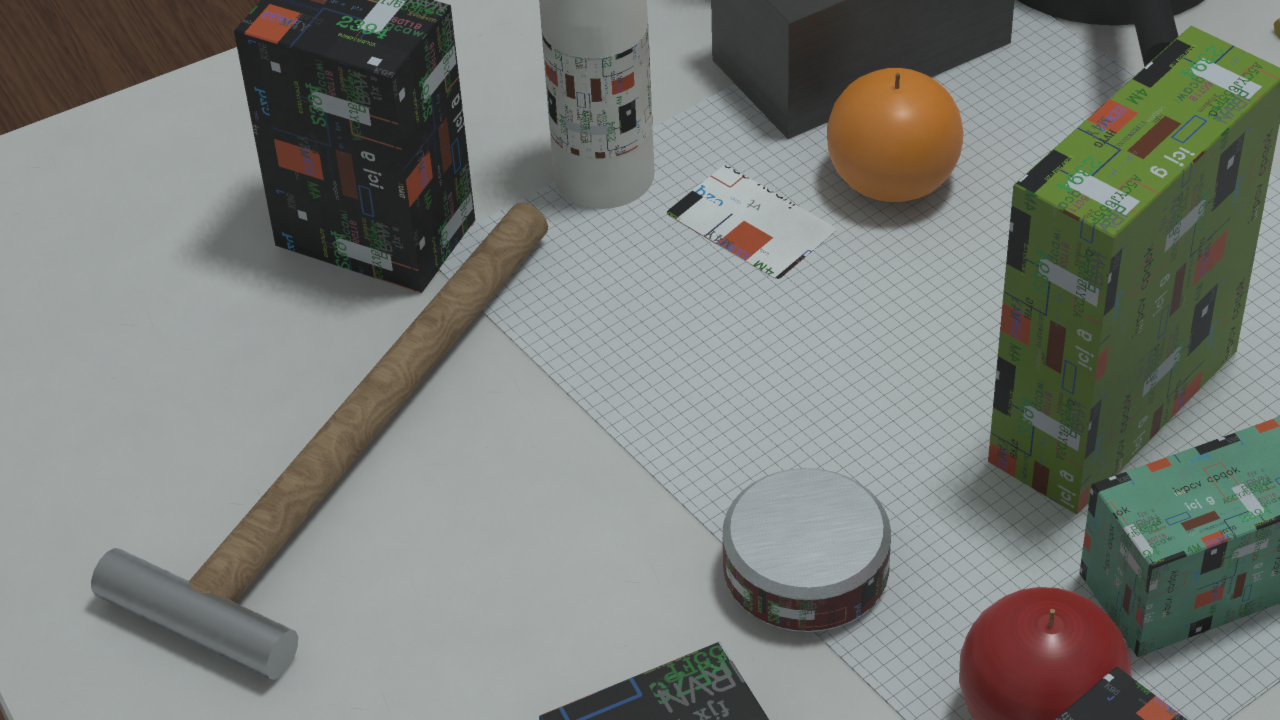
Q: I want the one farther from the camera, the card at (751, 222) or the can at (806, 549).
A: card
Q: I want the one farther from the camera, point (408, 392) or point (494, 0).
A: point (494, 0)
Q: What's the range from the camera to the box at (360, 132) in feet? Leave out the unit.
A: 4.7
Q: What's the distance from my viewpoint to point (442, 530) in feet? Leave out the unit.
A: 4.5
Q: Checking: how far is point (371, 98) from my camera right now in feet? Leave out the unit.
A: 4.6
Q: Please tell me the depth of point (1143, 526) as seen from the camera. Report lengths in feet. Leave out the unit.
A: 4.2
